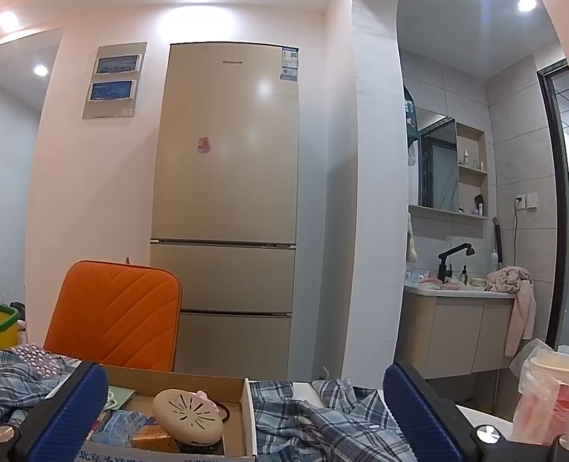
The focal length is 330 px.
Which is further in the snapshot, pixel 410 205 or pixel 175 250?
pixel 410 205

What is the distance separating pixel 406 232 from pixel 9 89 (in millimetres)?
3533

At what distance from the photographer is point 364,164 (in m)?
1.31

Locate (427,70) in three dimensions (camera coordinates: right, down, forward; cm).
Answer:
(97.3, -108.3, 188.3)

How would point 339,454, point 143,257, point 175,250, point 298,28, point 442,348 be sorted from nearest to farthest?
1. point 339,454
2. point 175,250
3. point 442,348
4. point 143,257
5. point 298,28

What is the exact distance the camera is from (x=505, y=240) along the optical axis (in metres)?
1.78

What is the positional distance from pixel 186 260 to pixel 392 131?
3.272 feet

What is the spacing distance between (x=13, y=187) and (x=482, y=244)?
4.07 m

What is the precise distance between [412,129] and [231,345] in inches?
48.32

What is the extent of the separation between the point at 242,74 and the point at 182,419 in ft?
3.95

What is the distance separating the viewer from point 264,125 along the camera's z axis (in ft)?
3.88

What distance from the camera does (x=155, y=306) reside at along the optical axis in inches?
22.48

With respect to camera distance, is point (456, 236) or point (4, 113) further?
point (4, 113)

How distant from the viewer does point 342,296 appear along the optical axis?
4.486 feet

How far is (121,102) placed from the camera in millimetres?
1581

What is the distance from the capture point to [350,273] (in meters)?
1.31

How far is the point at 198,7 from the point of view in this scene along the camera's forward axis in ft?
5.45

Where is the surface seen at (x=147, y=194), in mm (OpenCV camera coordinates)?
(-694, -201, 1585)

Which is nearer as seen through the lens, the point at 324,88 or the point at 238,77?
the point at 238,77

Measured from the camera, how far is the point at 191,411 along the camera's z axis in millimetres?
300

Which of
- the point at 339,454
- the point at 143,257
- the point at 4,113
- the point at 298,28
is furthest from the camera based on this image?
the point at 4,113

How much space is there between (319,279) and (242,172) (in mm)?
784

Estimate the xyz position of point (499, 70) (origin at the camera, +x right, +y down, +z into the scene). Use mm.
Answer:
(1544, -1168, 1780)
